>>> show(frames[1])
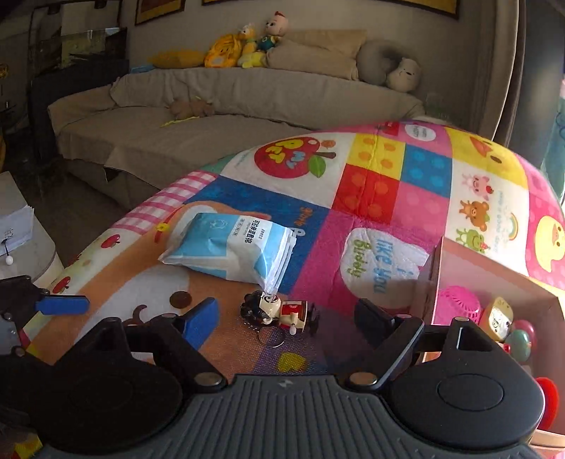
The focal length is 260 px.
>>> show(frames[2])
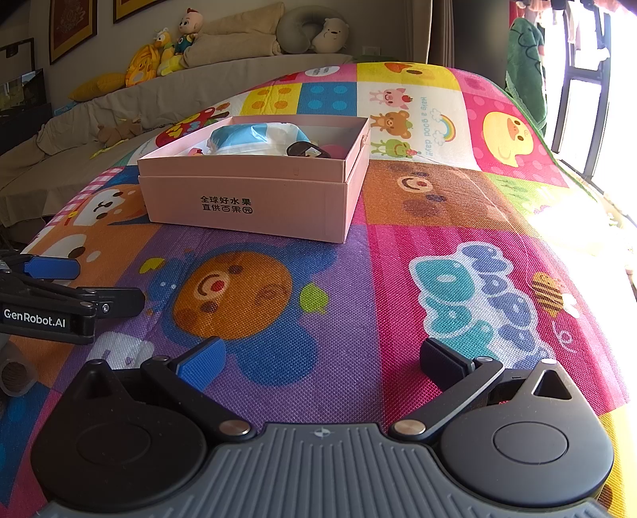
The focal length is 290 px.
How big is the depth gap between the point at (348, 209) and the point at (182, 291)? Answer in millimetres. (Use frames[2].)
It's 32 millimeters farther away.

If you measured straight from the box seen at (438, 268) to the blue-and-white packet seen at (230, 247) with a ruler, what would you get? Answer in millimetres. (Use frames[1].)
Estimated: 192 millimeters.

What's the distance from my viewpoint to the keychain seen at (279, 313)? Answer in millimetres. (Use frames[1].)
Around 211 millimeters.

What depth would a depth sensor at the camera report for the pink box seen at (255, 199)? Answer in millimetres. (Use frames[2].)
Estimated at 222 millimeters.

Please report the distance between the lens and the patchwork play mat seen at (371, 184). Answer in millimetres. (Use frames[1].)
Around 417 millimeters.

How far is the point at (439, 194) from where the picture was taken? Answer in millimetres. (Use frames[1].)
Approximately 400 millimeters.

